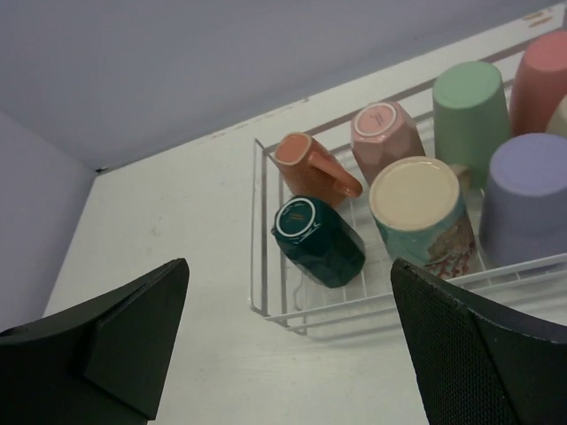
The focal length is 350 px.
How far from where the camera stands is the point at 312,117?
670mm

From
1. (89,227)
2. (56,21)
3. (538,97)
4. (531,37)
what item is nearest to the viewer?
(538,97)

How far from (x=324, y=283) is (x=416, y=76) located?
40.5 centimetres

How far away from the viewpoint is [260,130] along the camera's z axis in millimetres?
726

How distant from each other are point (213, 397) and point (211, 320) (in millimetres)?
113

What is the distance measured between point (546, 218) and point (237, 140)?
0.592m

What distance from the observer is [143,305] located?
10.5cm

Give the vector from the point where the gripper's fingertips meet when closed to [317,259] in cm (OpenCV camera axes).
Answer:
(3.0, 2.7, 22.5)

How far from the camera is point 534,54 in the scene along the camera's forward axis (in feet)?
1.085

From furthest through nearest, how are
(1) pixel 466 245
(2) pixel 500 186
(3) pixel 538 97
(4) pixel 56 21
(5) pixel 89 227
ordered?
(5) pixel 89 227, (4) pixel 56 21, (3) pixel 538 97, (1) pixel 466 245, (2) pixel 500 186

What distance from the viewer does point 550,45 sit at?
1.076 feet

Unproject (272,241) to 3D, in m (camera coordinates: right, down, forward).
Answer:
(-0.030, 0.038, 0.573)

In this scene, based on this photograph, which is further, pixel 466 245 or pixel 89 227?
pixel 89 227

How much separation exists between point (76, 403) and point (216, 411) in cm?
46.8

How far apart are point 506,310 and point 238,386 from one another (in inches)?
18.28

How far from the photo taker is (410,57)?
637 millimetres

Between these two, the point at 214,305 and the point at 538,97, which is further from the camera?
the point at 214,305

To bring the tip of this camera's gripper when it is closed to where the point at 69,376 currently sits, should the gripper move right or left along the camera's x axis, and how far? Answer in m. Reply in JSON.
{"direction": "left", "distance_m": 0.045}

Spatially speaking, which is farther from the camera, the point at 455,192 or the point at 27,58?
the point at 27,58

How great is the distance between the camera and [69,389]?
7.1 centimetres

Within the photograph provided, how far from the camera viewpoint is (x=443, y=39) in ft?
2.042

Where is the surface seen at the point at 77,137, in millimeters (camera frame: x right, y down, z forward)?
(-552, -208, 894)

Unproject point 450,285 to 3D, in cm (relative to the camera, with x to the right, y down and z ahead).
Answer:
(4.9, 2.1, 10.6)

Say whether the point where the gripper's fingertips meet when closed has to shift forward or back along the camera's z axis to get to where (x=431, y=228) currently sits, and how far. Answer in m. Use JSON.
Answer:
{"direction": "forward", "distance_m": 0.123}

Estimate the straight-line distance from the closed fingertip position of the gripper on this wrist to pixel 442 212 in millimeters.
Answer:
170

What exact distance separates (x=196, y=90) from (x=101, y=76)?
0.197 metres

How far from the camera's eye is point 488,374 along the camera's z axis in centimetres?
7.5
